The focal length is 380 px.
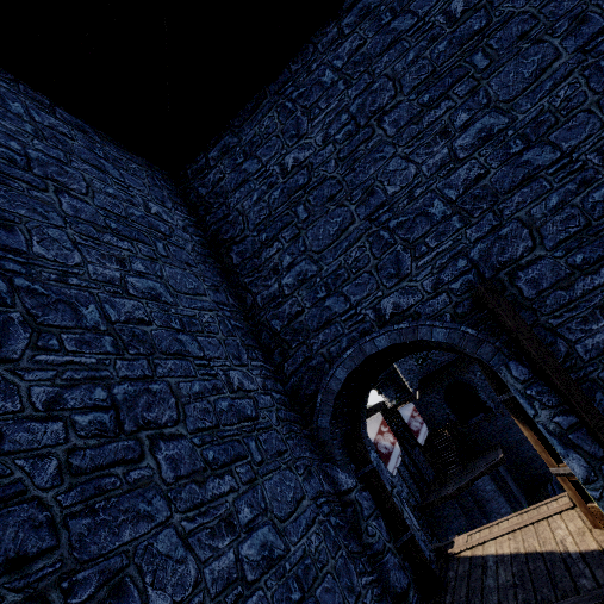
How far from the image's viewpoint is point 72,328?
363cm

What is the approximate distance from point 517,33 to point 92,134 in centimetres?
693

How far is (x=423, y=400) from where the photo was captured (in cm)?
3601

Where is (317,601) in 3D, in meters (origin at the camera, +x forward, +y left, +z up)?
(4.02, -0.17, -3.35)

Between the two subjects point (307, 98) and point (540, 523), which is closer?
point (540, 523)

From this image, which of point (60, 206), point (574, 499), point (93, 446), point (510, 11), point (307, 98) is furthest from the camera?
point (307, 98)

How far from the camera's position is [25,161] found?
4683 mm

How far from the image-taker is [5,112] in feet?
16.3

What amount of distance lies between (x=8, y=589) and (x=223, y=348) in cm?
392

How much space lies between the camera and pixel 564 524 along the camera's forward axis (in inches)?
231

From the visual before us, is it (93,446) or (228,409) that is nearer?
(93,446)

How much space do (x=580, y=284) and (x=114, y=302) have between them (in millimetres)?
5901

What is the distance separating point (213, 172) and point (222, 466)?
6.34 m

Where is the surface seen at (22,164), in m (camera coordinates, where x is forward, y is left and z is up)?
(4.58, 3.40, 1.64)

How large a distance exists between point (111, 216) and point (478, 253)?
17.7 ft

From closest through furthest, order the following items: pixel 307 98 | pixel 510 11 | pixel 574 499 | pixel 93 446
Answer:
pixel 93 446
pixel 574 499
pixel 510 11
pixel 307 98

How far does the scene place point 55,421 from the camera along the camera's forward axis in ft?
9.47

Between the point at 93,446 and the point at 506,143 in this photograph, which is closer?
the point at 93,446

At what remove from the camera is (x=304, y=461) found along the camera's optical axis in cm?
567

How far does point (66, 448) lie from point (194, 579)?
1535 mm

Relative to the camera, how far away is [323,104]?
24.5 feet

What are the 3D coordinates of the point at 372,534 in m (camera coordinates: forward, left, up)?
(5.56, -1.05, -3.53)

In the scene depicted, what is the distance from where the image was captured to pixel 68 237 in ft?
14.6
